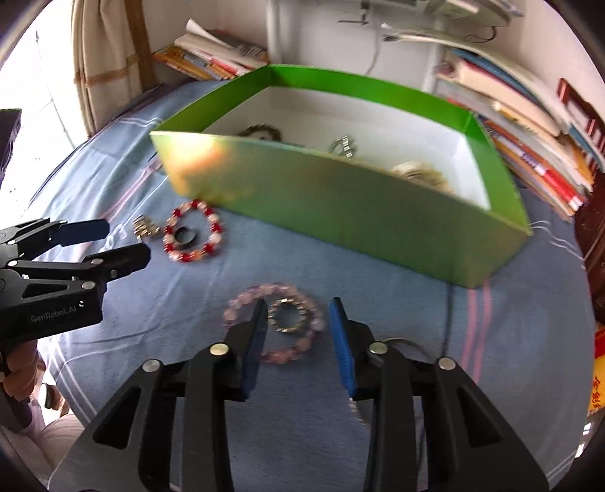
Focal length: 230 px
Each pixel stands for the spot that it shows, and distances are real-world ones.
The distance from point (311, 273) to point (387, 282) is 2.1 in.
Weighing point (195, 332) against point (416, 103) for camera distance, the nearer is point (195, 332).
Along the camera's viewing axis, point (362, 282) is 6.0 in out.
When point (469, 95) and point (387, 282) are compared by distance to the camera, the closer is point (387, 282).
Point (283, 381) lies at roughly 4.6 in from the camera.
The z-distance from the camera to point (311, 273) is 6.1 in.
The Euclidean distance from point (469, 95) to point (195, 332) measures 15.7 in.
